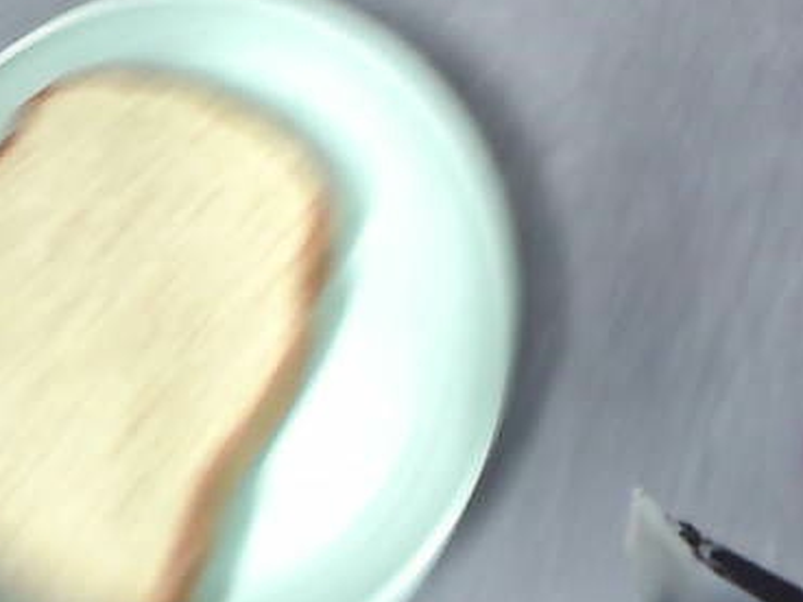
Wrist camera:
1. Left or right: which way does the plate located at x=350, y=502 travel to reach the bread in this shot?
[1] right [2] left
2
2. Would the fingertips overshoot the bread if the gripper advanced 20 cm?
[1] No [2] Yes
2
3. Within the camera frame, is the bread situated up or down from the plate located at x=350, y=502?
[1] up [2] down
1
